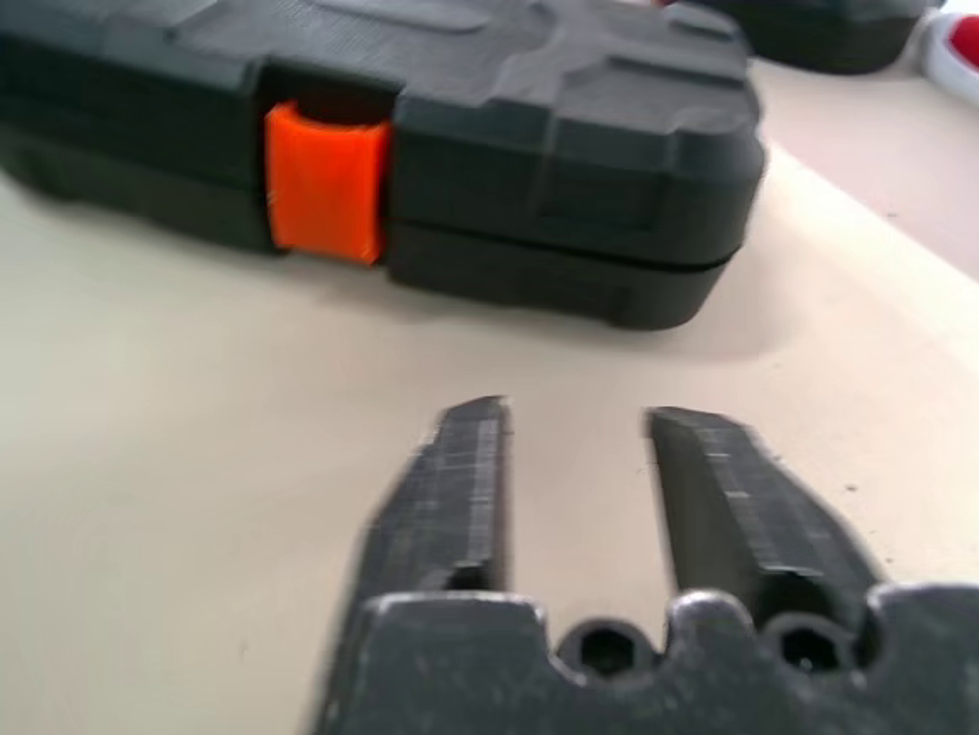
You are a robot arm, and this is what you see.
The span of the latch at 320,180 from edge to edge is 31 mm.
